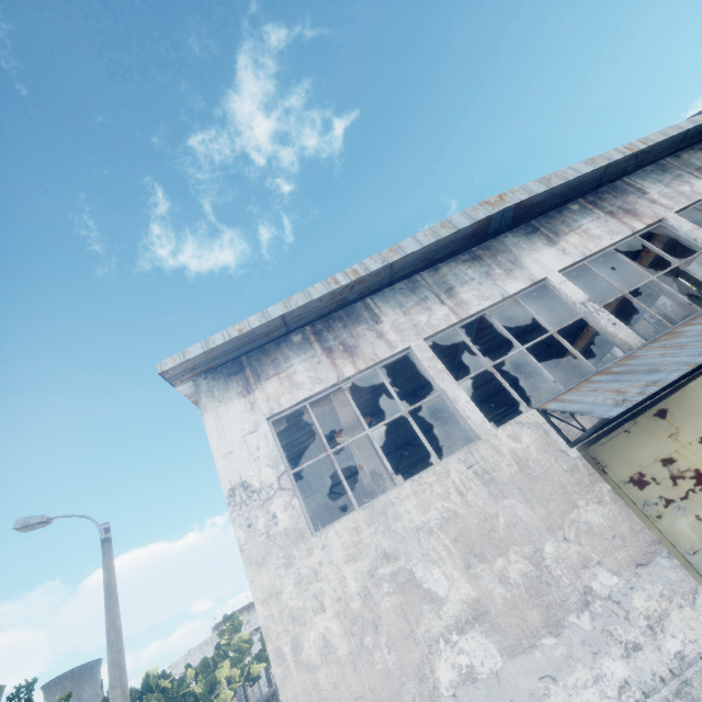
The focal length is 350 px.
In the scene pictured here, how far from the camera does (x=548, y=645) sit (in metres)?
5.26

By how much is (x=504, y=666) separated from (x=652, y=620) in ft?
7.71

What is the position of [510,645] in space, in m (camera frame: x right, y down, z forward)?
(2.41, 4.45, 5.31)

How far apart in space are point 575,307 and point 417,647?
311 inches

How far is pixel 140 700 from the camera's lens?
73.7 feet

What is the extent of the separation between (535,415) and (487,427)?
1023mm

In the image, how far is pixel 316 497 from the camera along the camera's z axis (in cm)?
1933

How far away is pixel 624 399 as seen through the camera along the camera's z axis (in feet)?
18.7

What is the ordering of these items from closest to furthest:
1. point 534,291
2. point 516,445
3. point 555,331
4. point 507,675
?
point 507,675
point 516,445
point 555,331
point 534,291

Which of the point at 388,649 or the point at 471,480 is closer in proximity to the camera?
the point at 388,649

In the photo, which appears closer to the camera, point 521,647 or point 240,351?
point 521,647

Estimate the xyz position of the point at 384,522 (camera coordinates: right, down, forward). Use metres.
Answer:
(0.61, 3.13, 6.41)

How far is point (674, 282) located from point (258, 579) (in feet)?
52.0

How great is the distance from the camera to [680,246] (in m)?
14.2

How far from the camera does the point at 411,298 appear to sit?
918 cm

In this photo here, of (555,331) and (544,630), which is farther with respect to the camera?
(555,331)

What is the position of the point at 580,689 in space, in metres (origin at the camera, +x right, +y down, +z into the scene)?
(3.26, 4.79, 4.97)

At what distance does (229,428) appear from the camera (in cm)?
777

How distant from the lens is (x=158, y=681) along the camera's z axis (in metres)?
23.4

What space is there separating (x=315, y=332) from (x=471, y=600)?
6235mm

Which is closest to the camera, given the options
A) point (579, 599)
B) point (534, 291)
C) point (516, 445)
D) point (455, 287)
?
point (579, 599)

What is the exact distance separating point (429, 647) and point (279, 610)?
8.08 ft

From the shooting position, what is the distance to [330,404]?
517 inches
